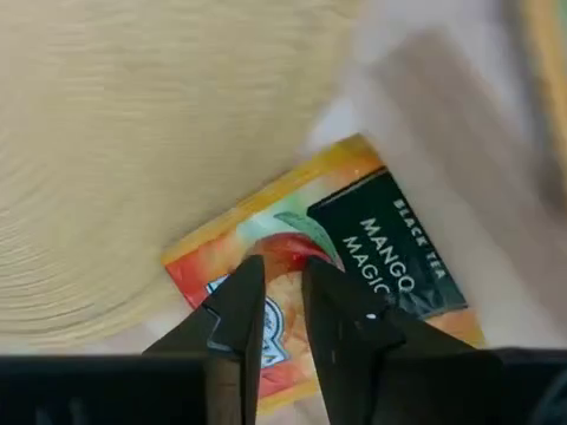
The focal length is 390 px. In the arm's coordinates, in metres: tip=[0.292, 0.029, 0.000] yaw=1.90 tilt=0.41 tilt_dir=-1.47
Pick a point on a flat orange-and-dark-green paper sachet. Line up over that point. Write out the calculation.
Flat orange-and-dark-green paper sachet: pixel (359, 227)
Spot straight below the gripper: (292, 273)
Error right in the picture ≈ 0.017 m
Error up in the picture ≈ 0.015 m
Picture right, in the arm's axes = (cos(yaw), sin(yaw)) = (cos(1.90), sin(1.90)) = (-0.323, 0.946)
Picture up, in the arm's axes = (-sin(yaw), cos(yaw)) = (-0.946, -0.323)
Move = error right · picture right + error up · picture up = 0.017 · (-0.323, 0.946) + 0.015 · (-0.946, -0.323) = (-0.020, 0.011) m
New position = tip + move = (0.292, 0.029) + (-0.020, 0.011) = (0.272, 0.040) m
Distance to move = √((-0.020)² + 0.011²) = 0.023 m
Lined up before the move (within 0.02 m)? 0.023 ≥ 0.02, so no
